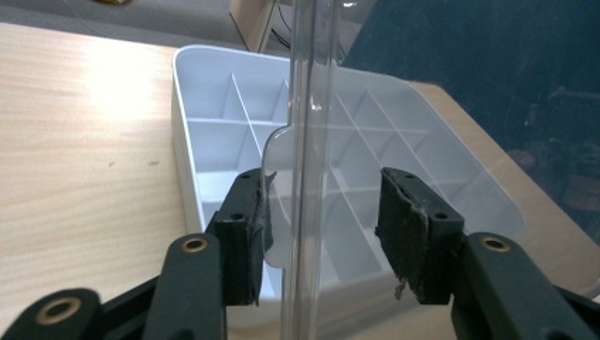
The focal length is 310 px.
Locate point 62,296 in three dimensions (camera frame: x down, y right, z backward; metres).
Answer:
(0.025, -0.048, -0.061)

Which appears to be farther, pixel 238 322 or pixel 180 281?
pixel 238 322

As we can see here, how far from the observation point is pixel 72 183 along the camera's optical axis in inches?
9.35

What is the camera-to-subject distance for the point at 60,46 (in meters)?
0.327

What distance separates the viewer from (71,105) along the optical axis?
11.15 inches

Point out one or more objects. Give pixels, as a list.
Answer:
- lid (307, 106)

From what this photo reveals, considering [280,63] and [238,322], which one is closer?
[238,322]

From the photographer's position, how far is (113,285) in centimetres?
20.4

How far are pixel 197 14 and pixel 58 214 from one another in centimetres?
201.0

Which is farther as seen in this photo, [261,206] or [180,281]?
[261,206]

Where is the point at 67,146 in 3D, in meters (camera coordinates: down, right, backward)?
(-0.020, -0.196, -0.256)

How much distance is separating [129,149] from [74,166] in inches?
1.74

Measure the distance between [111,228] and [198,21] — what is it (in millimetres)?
1913

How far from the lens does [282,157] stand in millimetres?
119

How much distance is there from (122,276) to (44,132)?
0.148m

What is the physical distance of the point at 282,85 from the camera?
13.45 inches

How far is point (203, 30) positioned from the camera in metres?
1.759

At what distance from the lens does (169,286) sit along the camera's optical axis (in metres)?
0.061
